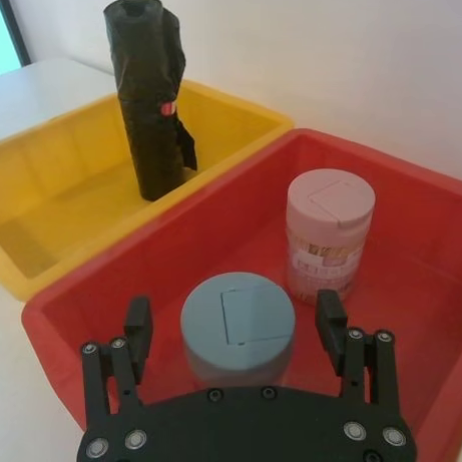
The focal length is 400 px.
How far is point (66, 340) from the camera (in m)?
0.210
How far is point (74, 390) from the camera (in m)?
0.161
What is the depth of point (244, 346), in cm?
15.6
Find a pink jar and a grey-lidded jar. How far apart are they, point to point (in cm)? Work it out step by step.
Pink jar: pixel (330, 232), depth ≈ 21.3 cm
Grey-lidded jar: pixel (237, 327), depth ≈ 16.2 cm
Gap in the image plane ≈ 6.5 cm
Depth gap = 21.3 − 16.2 = 5.1 cm
Distance = √(gap in the image plane² + depth gap²) = √(6.5² + 5.1²) = 8.3 cm
